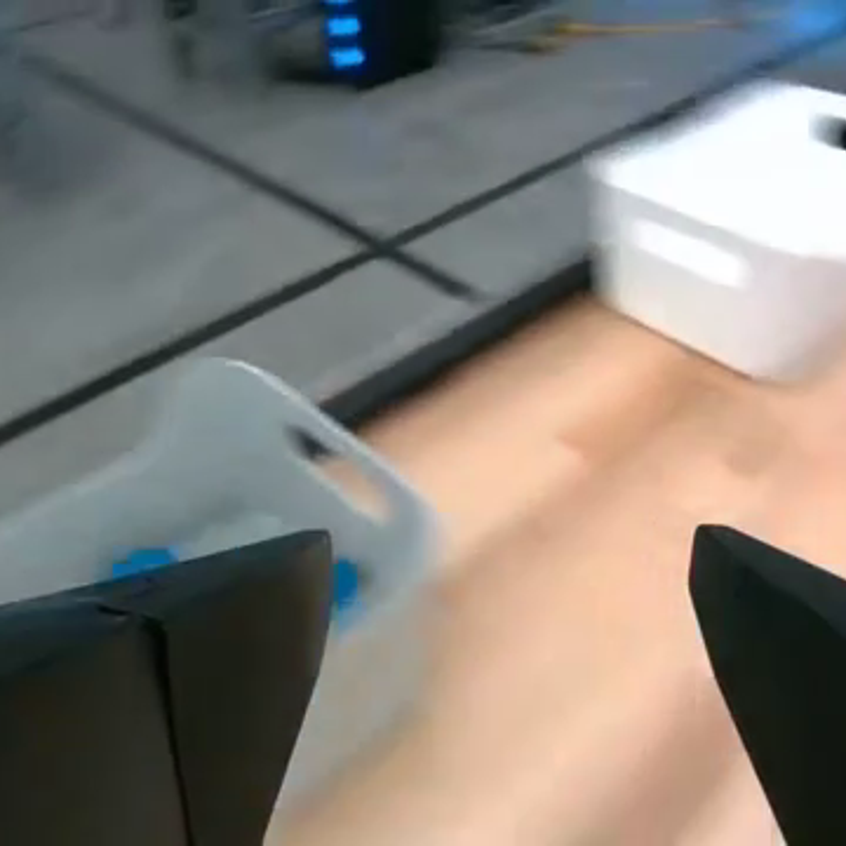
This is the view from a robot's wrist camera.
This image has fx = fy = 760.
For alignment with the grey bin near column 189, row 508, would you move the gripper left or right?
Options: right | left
left
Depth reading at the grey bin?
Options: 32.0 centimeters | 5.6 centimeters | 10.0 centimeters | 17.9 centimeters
32.0 centimeters
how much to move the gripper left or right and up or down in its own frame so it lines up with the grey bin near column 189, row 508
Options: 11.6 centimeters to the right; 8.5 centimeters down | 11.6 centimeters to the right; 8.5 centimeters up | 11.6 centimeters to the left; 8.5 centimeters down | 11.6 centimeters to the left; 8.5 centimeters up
11.6 centimeters to the left; 8.5 centimeters down
